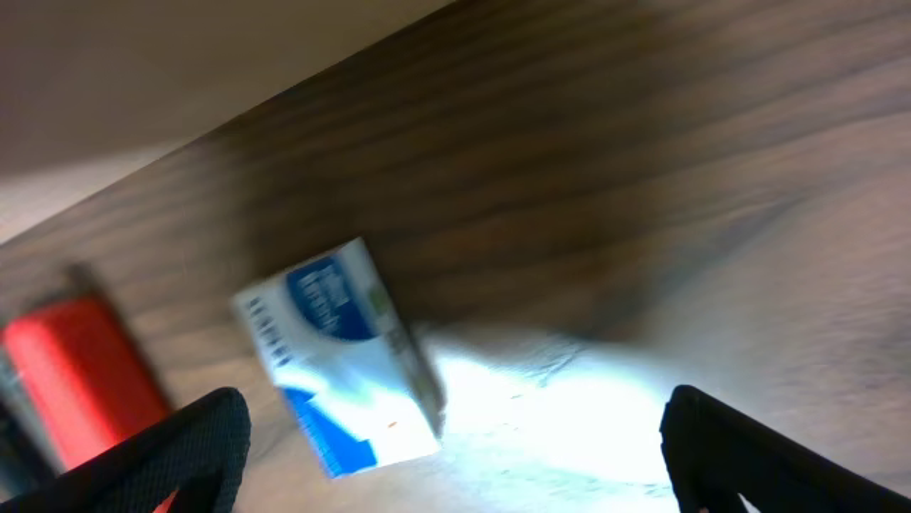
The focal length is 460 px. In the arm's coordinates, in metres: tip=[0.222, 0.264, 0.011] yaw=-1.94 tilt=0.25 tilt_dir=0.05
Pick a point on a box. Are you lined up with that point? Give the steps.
Box: pixel (343, 362)
Going straight down, the gripper lands at: (461, 370)
Gap right in the image ≈ -0.026 m
Gap up in the image ≈ 0.008 m
Image right, in the arm's axes = (cos(yaw), sin(yaw)) = (cos(-1.94), sin(-1.94)) = (-0.361, -0.933)
Image up, in the arm's axes = (-sin(yaw), cos(yaw)) = (0.933, -0.361)
Move = gap right · image right + gap up · image up = -0.026 · (-0.361, -0.933) + 0.008 · (0.933, -0.361) = (0.017, 0.021) m
Target = tip + move = (0.222, 0.264) + (0.017, 0.021) = (0.239, 0.285) m
Distance to move = √(0.017² + 0.021²) = 0.027 m
Lined up (within 0.02 m)? 0.027 ≥ 0.02, so no
